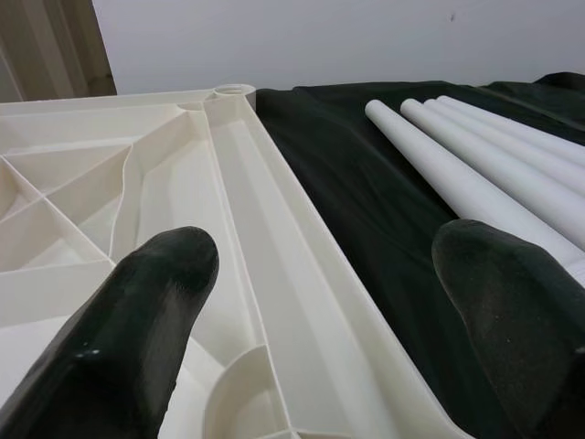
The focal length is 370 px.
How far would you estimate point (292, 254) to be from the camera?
226mm

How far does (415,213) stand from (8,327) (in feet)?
0.849

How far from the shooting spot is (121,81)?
56.5 centimetres

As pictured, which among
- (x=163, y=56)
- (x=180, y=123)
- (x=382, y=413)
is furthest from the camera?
(x=163, y=56)

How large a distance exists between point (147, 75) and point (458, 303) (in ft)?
1.945

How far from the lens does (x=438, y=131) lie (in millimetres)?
422

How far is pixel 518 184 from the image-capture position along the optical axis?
29.5cm

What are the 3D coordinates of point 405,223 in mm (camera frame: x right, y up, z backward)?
(78, -5, -268)

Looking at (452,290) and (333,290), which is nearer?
(452,290)

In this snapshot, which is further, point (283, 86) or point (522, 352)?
point (283, 86)

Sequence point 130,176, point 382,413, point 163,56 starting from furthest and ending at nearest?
point 163,56 > point 130,176 > point 382,413

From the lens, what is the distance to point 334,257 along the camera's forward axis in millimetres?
195

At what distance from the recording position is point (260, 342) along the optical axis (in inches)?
6.23

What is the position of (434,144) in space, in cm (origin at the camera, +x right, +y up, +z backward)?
(13.6, 7.2, -36.7)

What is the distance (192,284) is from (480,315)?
63 mm

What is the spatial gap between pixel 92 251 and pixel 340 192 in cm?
18.4

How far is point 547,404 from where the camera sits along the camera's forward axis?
0.061 metres

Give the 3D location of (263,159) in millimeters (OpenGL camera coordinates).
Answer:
(-31, 53, -349)

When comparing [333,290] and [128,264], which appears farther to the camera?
[333,290]

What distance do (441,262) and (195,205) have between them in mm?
214

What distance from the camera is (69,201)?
0.877 ft

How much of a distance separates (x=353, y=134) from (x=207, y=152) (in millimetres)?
163

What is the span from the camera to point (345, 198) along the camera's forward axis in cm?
29.7
